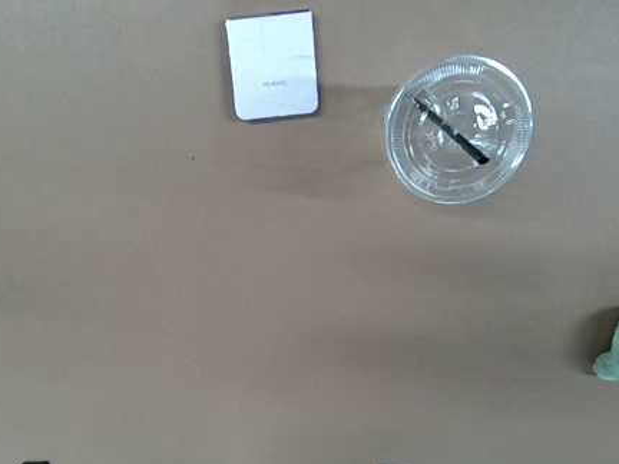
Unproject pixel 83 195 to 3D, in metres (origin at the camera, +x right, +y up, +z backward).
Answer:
(-0.219, 0.036, -0.525)

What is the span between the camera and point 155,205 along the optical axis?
20.95 inches

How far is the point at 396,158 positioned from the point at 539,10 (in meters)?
0.23

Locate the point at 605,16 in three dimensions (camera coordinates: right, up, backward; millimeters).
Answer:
(254, 185, -518)

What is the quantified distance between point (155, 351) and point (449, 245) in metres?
0.32

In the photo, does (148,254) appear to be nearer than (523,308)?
Yes

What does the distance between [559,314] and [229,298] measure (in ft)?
1.11

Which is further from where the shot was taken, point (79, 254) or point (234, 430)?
point (234, 430)

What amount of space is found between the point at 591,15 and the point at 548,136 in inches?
4.13

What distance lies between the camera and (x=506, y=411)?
0.61 m

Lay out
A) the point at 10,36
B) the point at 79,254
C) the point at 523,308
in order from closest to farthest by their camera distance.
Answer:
the point at 10,36 < the point at 79,254 < the point at 523,308

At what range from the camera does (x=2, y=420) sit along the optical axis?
1.898ft

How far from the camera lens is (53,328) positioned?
0.56 m

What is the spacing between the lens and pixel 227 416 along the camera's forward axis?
593 millimetres

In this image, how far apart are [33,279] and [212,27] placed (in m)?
0.30

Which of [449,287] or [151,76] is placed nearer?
[151,76]

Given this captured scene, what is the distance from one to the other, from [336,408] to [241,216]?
0.24 m

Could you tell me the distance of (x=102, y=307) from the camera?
55.4 centimetres

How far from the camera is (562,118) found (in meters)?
0.54

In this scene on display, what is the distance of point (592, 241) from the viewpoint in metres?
0.57

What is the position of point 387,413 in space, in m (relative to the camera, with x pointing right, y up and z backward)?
(0.085, -0.199, -0.603)

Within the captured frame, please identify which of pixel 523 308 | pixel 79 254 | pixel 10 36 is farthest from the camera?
pixel 523 308

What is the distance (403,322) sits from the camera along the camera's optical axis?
57.8cm
